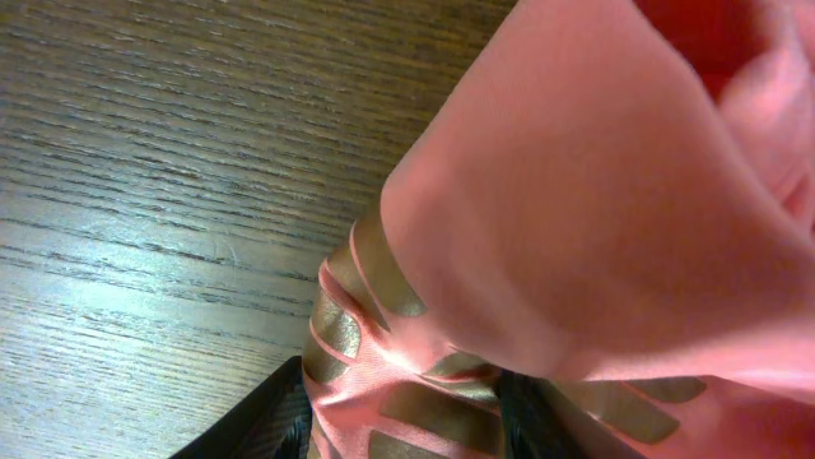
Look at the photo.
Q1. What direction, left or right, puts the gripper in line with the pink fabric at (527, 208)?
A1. right

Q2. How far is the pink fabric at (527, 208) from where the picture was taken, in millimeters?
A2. 74

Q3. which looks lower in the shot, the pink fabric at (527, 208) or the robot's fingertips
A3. the robot's fingertips

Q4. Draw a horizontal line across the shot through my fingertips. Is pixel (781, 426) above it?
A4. no

